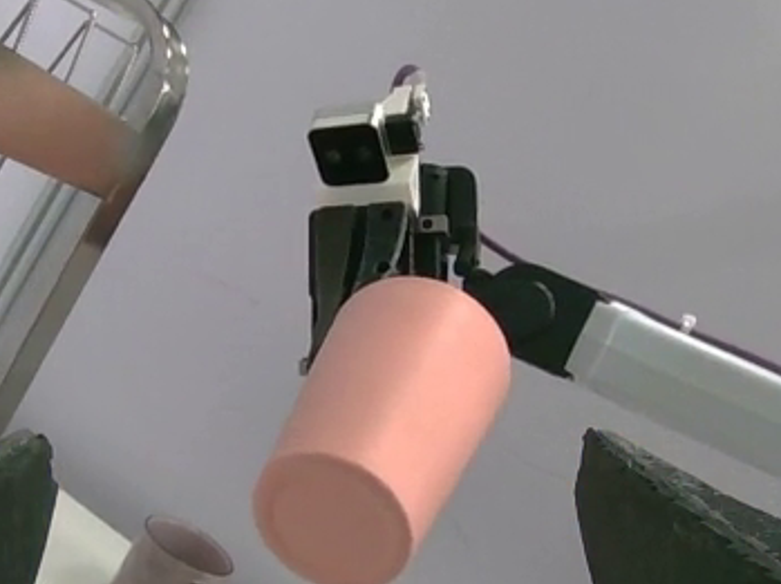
The pink mug located at (408, 383) sideways from the fingers: how far?
A: 0.03 m to the left B: 0.03 m to the right
B
Along the gripper's pointing direction, how far is the fingertip plane from the pink mug located at (408, 383)?
A: 0.06 m B: 0.12 m
B
